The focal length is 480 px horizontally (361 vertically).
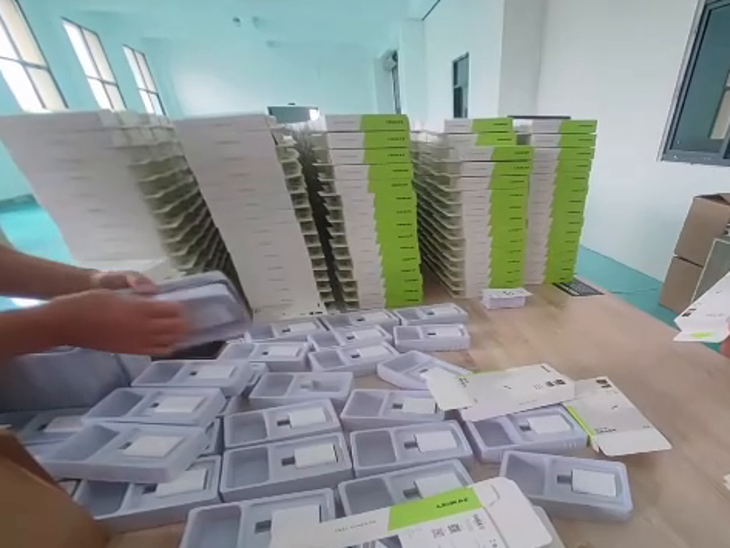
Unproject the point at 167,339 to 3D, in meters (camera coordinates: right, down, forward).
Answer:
(-0.221, 0.104, 0.597)

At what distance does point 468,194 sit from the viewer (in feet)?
3.443

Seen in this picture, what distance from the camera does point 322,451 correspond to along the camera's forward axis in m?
0.544

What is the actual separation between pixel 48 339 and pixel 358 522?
0.401 metres

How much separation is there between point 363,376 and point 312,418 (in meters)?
0.161

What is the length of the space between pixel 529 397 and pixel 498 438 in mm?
84

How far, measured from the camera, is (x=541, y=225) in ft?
3.767

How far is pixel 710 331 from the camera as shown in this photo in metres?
0.616

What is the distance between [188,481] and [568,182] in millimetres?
1058

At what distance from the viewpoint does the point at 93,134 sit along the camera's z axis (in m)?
0.884

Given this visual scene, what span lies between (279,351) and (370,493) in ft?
1.467

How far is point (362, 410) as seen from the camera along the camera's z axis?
0.627m

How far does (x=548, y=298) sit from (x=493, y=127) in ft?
1.588

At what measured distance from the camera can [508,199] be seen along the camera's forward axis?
105.2 cm

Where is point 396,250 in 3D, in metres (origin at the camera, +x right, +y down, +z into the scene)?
(0.071, -0.059, 1.042)

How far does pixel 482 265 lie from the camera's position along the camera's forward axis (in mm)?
1095

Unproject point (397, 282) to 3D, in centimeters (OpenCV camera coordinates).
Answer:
(7.4, 2.4, 107.8)

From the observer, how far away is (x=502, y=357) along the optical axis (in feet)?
2.593
